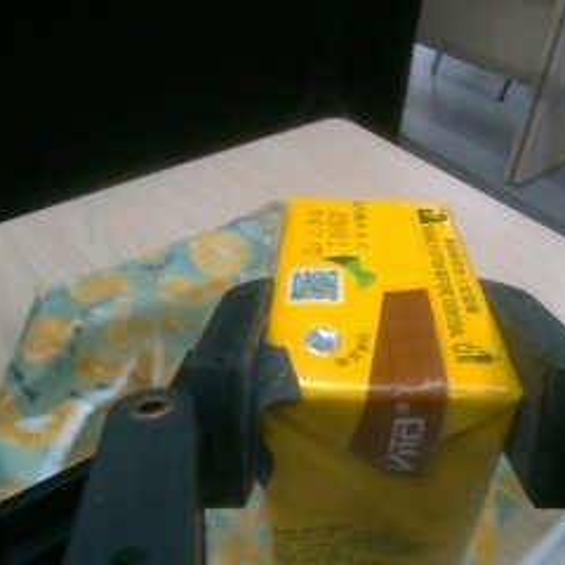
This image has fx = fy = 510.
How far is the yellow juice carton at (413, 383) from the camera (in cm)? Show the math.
Real span ≈ 3.3 cm
Edges: (301, 380), (520, 387)
Span in the image = √((520 - 301)² + (387 - 380)²) = 219 px
Depth = focal length · real span / span in the image = 510 · 3.3 / 219 = 7.7 cm
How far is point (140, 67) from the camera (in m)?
0.832
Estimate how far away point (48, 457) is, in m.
0.226
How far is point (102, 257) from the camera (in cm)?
44.8
